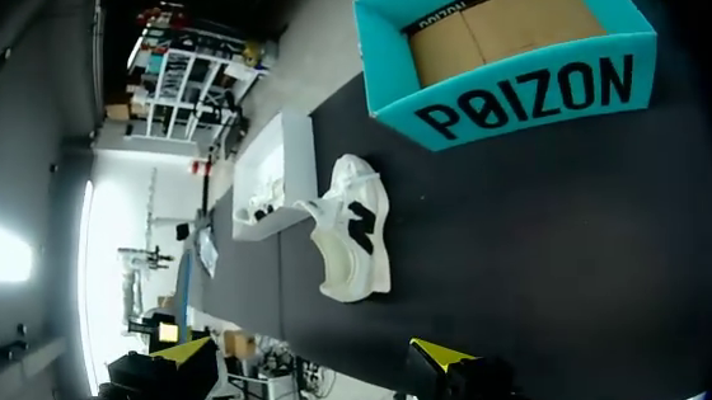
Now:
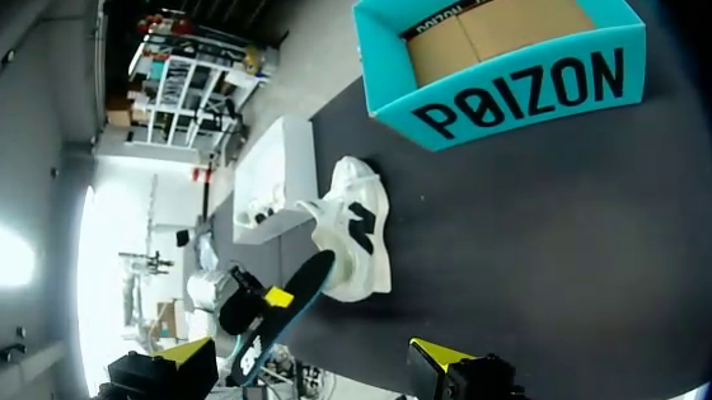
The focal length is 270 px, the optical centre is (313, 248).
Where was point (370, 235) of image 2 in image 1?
[370, 235]
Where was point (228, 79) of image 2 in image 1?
[227, 71]
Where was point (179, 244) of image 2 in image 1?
[179, 238]
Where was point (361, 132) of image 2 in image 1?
[362, 130]
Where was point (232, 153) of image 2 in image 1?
[231, 145]
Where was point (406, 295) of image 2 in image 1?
[405, 294]
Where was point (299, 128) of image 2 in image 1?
[298, 124]
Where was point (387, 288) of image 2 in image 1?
[386, 288]
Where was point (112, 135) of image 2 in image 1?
[111, 129]
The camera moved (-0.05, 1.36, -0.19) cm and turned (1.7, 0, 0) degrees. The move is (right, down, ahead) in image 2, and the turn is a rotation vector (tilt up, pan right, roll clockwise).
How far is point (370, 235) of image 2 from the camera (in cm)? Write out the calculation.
In image 1: (370, 235)
Lens distortion: small
With the camera's turn undone = (370, 235) rotated by (-1.7, 0, 0) degrees = (370, 243)
Disparity in y = 243 - 235 = 8 px, too small to triangulate
Depth by eye ≈ 48.0 cm
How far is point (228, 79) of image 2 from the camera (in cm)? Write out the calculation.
In image 1: (227, 71)
Lens distortion: too large to triangulate
Depth by eye ≈ 300.1 cm
